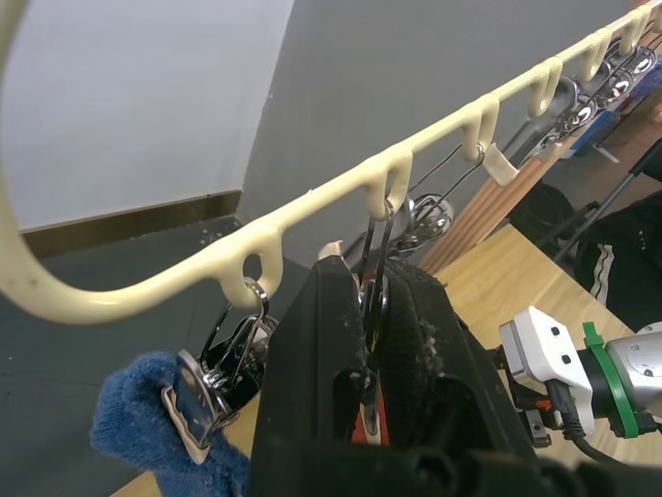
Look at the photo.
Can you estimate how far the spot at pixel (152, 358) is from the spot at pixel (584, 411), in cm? Around 26.5 centimeters
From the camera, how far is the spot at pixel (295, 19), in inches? Around 36.4 inches
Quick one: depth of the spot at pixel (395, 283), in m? Around 0.083 meters
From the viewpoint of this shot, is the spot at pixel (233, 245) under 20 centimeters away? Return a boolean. True
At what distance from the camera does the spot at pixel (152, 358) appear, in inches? Around 4.7 inches
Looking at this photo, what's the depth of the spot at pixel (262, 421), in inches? Around 2.4 inches
